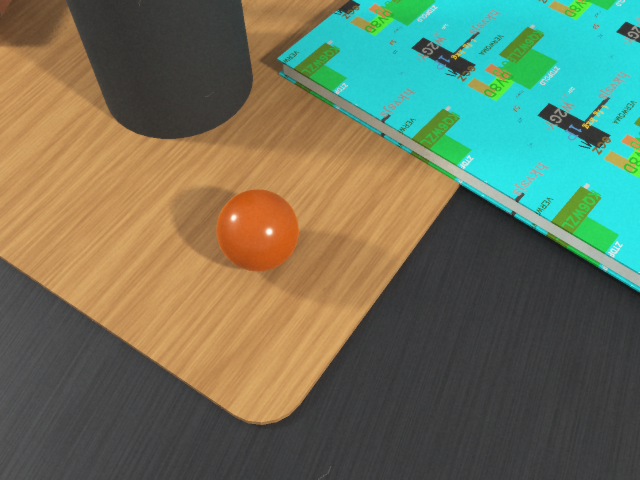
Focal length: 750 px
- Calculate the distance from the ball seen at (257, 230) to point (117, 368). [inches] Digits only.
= 2.8
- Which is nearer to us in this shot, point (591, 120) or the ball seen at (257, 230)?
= ball seen at (257, 230)
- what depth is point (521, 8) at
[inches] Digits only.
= 13.9
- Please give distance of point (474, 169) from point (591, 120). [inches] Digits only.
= 2.2
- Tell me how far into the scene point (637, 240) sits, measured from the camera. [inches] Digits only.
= 11.0
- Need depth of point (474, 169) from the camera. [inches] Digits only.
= 11.8
